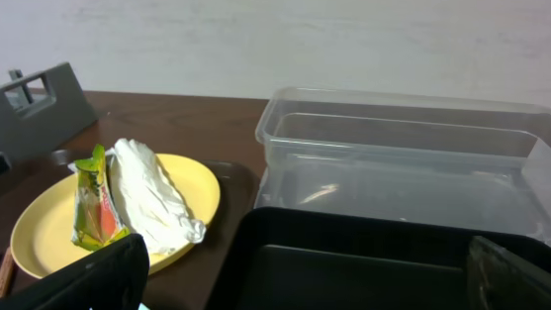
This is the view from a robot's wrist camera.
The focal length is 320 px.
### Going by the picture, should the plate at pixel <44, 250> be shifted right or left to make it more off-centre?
left

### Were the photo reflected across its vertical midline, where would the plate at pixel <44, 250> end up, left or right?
right

